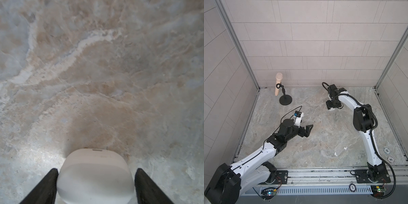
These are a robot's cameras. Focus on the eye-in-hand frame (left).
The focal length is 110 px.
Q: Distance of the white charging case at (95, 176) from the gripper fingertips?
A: 0.7 in
